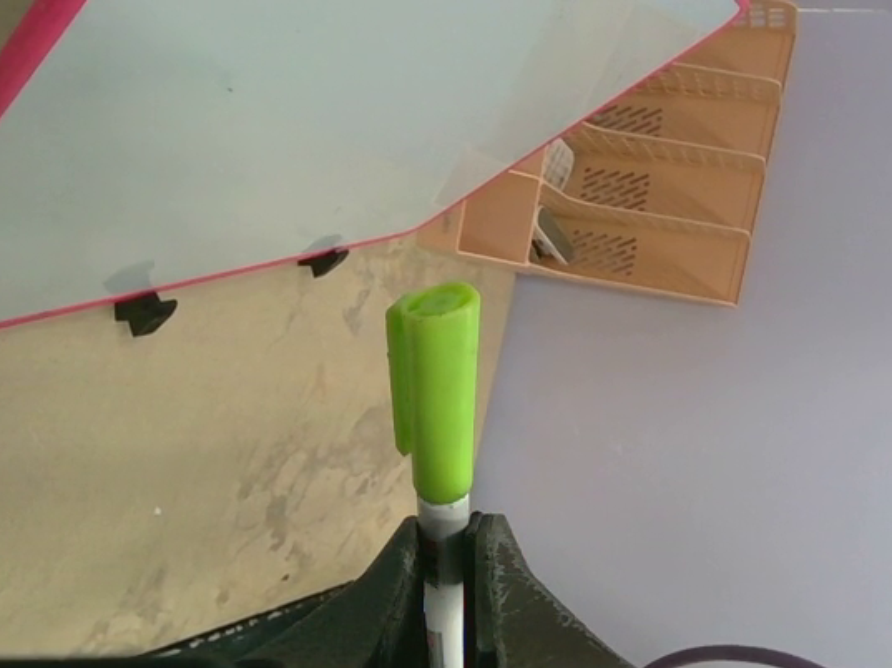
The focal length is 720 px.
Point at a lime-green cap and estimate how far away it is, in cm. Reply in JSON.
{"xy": [436, 314], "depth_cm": 10.5}
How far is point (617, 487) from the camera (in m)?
0.921
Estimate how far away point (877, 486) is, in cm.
81.7
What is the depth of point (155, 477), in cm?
43.6
